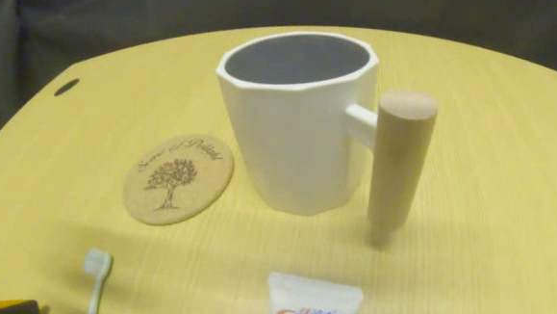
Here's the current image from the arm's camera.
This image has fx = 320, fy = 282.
So how far away from us is the spot at pixel (x=278, y=280) in this picture in cm? Roughly is fine.
Around 16 cm.
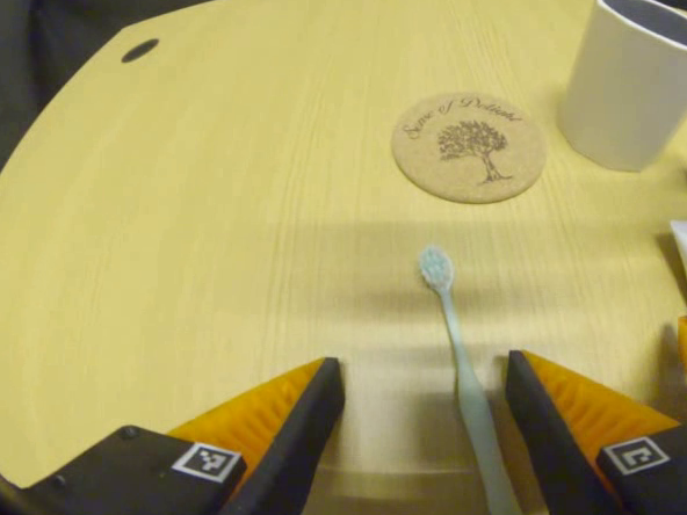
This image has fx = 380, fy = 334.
So how far away from us is the spot at pixel (x=168, y=280) in this picture in cm? Roughly is fine.
Around 22 cm.
